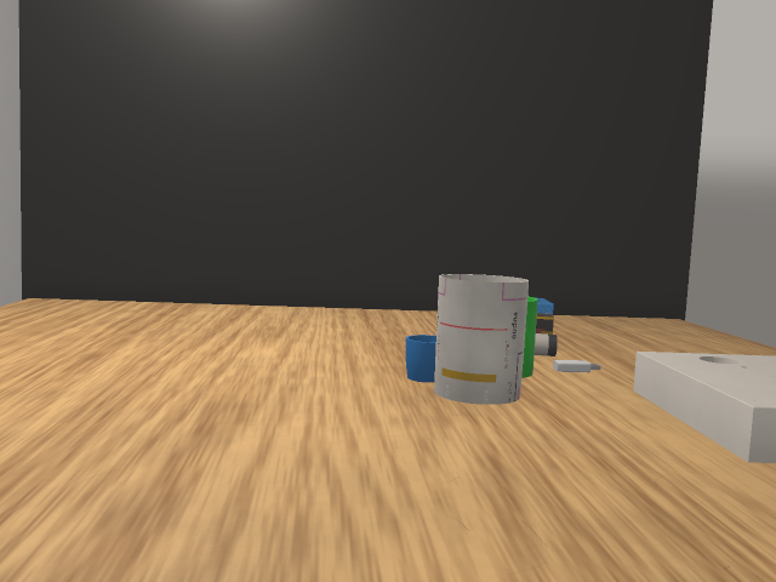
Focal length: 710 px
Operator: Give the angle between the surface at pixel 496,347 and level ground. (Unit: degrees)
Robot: Around 89 degrees
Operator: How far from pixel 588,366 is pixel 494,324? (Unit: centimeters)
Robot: Around 21 centimetres
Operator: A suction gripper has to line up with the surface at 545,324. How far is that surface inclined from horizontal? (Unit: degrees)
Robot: Around 90 degrees
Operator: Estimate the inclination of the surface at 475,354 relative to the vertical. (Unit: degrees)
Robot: Around 1 degree
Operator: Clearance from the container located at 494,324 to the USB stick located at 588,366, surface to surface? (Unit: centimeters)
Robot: Around 11 centimetres
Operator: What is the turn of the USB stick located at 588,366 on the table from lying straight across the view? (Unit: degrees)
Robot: Around 6 degrees
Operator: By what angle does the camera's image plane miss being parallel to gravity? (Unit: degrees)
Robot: Around 6 degrees
